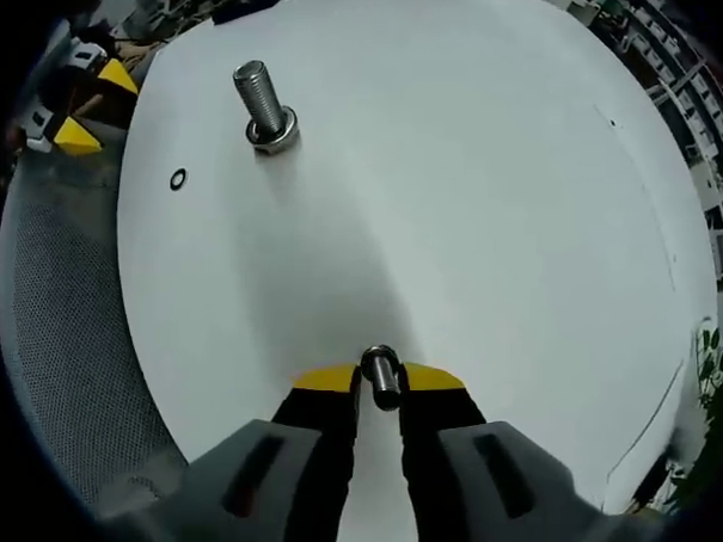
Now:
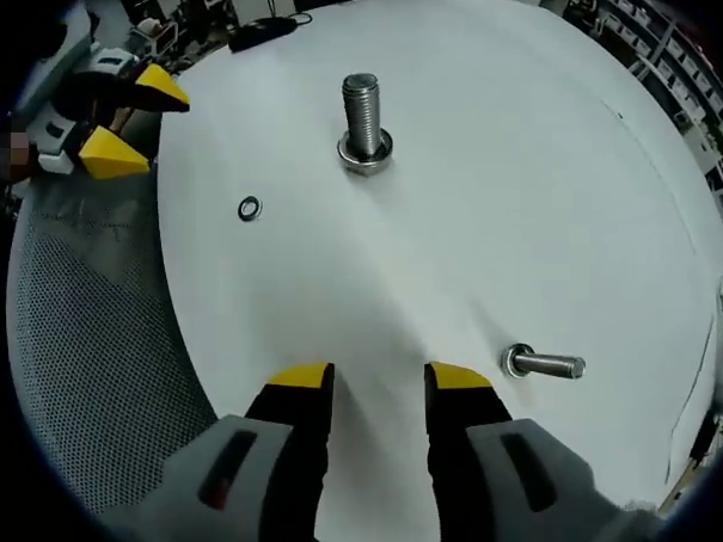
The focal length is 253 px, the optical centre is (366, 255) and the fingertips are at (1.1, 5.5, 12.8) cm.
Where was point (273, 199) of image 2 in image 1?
[198, 173]
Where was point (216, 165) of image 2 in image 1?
[168, 137]
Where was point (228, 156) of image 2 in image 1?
[178, 130]
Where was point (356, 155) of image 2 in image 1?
[261, 136]
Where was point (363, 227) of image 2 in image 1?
[255, 205]
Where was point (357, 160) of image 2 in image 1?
[260, 141]
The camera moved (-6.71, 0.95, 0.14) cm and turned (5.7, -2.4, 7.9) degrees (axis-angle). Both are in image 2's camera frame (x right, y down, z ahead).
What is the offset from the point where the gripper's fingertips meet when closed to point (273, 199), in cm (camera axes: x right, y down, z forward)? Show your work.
Match in image 1: (198, 173)
Lens distortion: too large to triangulate
Depth ≈ 16.8 cm
Right of the camera ≈ -6.6 cm
Down from the camera ≈ -4.0 cm
From the fingertips = (right, down, depth) − fingertips = (-6.6, -4.0, 16.8) − (1.1, 5.5, 12.8) = (-7.7, -9.5, 4.0) cm
If I closed now, would that point be between the fingertips? no
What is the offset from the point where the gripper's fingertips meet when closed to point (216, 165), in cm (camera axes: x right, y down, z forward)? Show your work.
Match in image 1: (168, 137)
Lens distortion: too large to triangulate
Depth ≈ 18.4 cm
Right of the camera ≈ -13.2 cm
Down from the camera ≈ -8.0 cm
From the fingertips = (right, down, depth) − fingertips = (-13.2, -8.0, 18.4) − (1.1, 5.5, 12.8) = (-14.3, -13.5, 5.6) cm
If I closed now, would that point be between the fingertips? no
